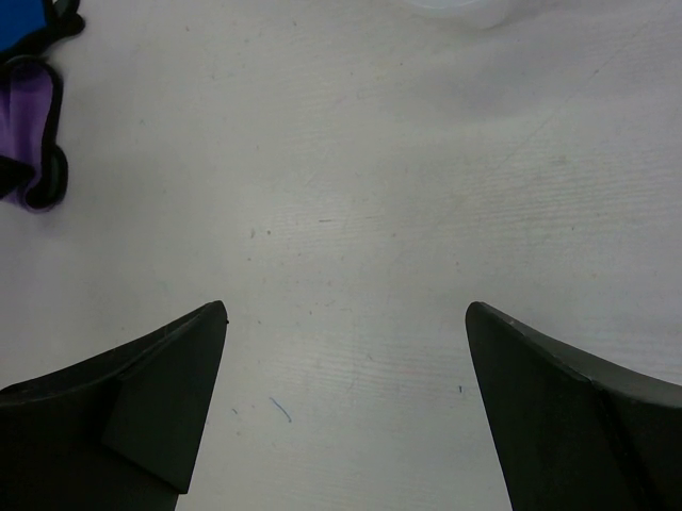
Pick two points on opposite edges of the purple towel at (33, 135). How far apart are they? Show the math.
Actual span: about 15.2 cm
Opposite edges: (33, 59), (33, 210)
Span in the image = 210 - 59 = 151 px
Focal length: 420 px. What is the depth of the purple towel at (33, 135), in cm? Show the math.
Depth = focal length * actual span / span in the image = 420 * 15.2 / 151 = 42.3 cm
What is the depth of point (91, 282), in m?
0.402
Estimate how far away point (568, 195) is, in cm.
23.1
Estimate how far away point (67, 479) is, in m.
0.068
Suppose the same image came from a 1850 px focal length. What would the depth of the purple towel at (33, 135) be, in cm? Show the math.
Depth = focal length * actual span / span in the image = 1850 * 15.2 / 151 = 186.2 cm
